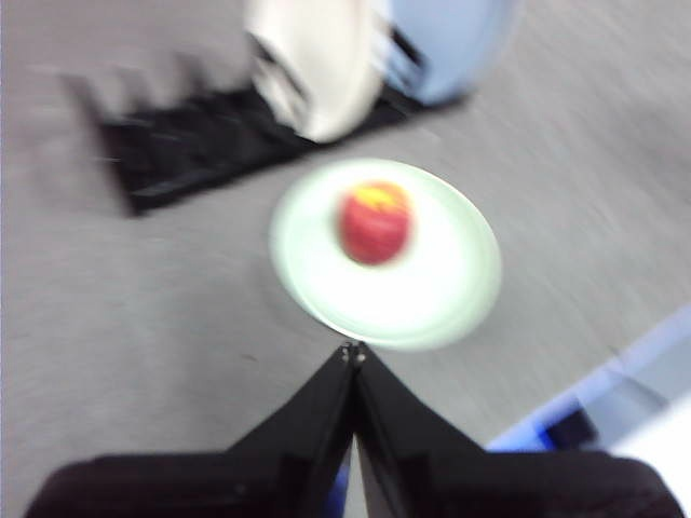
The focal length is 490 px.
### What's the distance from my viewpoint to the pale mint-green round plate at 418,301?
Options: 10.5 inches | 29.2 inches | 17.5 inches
17.5 inches

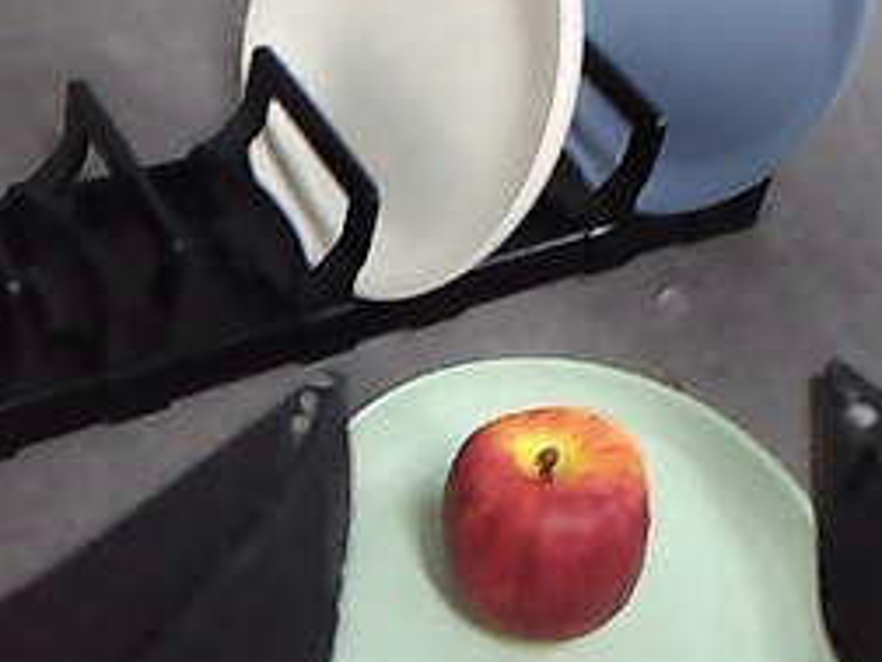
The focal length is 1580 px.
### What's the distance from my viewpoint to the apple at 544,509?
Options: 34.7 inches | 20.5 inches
20.5 inches

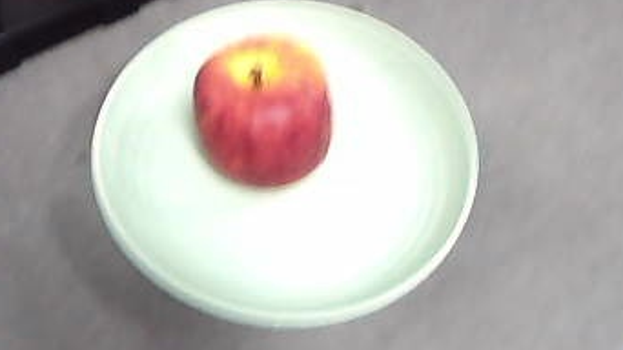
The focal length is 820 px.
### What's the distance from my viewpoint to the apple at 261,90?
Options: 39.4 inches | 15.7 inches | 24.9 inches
15.7 inches

